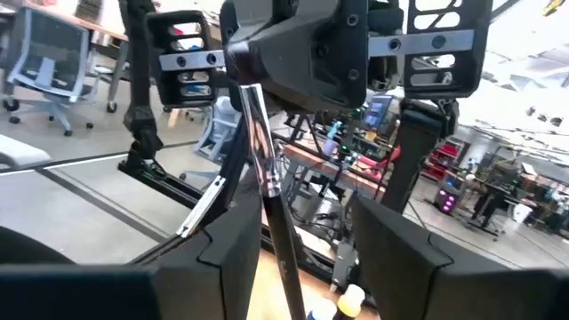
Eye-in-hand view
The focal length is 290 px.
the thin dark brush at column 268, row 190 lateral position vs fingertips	left by 1.6 centimeters
